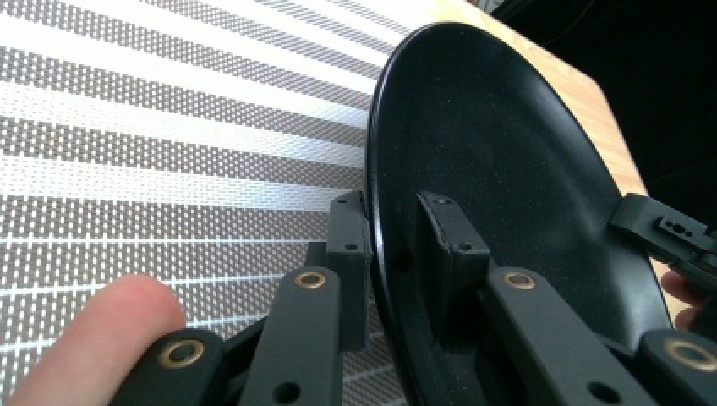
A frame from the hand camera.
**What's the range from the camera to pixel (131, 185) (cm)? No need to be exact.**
11 cm.

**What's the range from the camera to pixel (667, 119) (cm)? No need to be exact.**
99 cm.

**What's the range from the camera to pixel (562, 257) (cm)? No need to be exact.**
20 cm.

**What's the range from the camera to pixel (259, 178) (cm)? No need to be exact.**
14 cm.

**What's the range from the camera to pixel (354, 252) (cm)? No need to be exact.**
8 cm.

